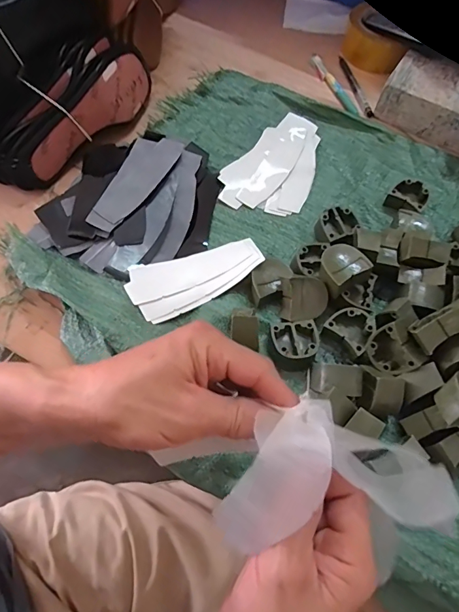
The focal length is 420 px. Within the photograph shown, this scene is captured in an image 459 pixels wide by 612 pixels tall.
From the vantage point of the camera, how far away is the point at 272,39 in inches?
25.96

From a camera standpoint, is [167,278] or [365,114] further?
[365,114]

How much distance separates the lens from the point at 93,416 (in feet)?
0.749

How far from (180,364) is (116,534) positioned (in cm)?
25.2

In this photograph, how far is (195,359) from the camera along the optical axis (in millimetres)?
239

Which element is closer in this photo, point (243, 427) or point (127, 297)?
point (243, 427)

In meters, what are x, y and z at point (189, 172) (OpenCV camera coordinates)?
(-0.047, -0.155, 0.485)

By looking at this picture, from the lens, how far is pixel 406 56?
55.5cm

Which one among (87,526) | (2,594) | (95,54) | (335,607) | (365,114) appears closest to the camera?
(335,607)

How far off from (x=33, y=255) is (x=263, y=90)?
37.7 cm

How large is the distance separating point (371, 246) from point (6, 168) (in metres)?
0.403

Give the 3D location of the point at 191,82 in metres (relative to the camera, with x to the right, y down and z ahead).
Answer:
(-0.052, -0.309, 0.580)

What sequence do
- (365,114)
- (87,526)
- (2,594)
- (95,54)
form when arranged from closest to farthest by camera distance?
(2,594)
(87,526)
(95,54)
(365,114)

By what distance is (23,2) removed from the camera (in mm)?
451

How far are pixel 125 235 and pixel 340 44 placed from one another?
1.539 ft

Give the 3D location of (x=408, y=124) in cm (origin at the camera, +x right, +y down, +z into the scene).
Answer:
(23.8, -24.0, 55.4)

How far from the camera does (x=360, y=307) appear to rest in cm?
41.2

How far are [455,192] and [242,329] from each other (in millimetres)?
336

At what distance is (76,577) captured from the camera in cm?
37.2

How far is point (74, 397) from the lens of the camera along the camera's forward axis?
0.759 ft

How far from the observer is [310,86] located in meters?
0.599

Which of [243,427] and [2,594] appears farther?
[2,594]

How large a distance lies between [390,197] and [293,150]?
13.1cm
